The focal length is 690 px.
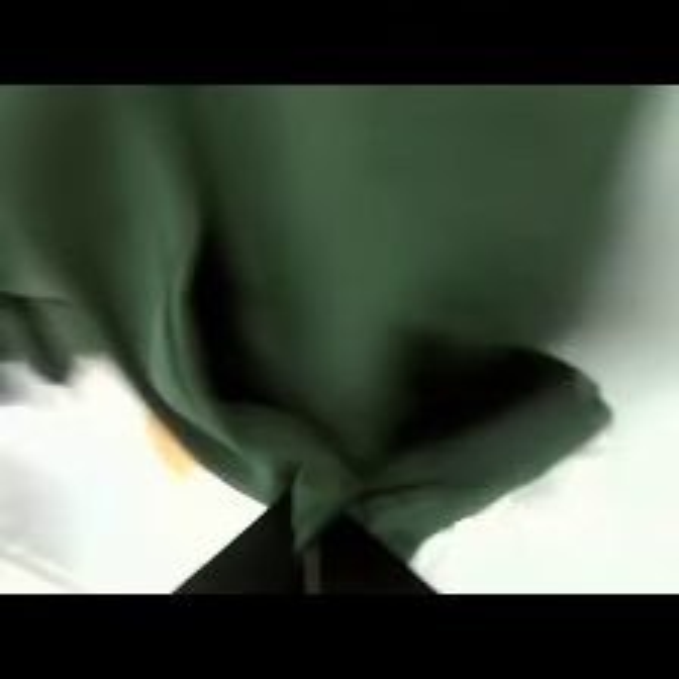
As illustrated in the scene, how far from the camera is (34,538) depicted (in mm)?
491

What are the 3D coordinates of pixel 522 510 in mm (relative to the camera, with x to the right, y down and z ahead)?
(67, 39, 204)

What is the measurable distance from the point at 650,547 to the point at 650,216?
0.088 m

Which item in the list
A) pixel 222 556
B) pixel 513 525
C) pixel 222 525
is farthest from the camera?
pixel 222 525

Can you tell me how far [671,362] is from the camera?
158 millimetres

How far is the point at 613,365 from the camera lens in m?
0.168

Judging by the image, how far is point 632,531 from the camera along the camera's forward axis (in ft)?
0.608

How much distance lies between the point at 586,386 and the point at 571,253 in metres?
0.034

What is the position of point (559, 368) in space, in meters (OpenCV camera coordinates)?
(0.068, -0.002, 0.178)

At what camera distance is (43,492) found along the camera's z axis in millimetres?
447

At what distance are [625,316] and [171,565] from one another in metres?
0.281

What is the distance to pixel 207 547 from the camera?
33.9 centimetres

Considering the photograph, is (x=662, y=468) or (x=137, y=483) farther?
(x=137, y=483)

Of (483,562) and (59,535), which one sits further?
(59,535)

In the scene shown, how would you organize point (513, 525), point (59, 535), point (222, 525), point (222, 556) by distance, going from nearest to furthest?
point (222, 556)
point (513, 525)
point (222, 525)
point (59, 535)

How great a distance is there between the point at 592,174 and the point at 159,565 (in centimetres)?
30.8

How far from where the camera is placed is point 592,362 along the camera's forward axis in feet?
0.562

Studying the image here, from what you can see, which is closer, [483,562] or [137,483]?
[483,562]

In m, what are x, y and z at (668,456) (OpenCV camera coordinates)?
(0.091, 0.019, 0.169)

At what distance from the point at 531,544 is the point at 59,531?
1.122 feet

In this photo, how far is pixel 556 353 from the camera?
0.178m

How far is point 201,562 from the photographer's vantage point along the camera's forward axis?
350mm
